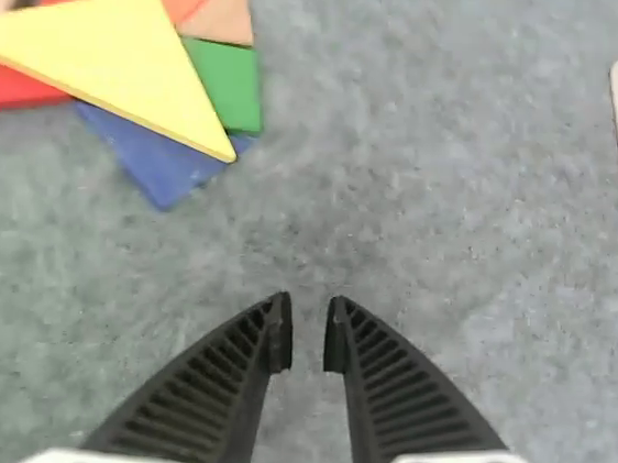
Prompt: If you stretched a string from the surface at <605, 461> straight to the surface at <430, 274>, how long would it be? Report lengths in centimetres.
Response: Approximately 16.7 cm.

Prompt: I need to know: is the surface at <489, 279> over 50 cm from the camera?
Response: No

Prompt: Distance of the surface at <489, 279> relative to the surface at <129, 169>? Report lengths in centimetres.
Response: They're about 19.8 cm apart.

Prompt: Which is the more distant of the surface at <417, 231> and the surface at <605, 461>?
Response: The surface at <605, 461> is further.

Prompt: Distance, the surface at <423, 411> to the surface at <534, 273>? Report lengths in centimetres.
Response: It comes to 23.8 cm.

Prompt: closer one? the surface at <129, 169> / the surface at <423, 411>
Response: The surface at <423, 411> is closest.

